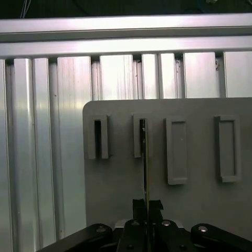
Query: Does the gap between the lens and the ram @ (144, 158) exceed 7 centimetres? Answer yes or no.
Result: yes
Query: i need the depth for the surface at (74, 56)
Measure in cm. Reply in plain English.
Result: The depth is 19.6 centimetres.
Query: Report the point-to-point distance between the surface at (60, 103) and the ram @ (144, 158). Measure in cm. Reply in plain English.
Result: About 9.5 centimetres.
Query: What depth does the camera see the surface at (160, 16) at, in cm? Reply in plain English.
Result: 19.4 centimetres.
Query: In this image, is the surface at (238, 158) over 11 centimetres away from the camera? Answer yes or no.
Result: yes
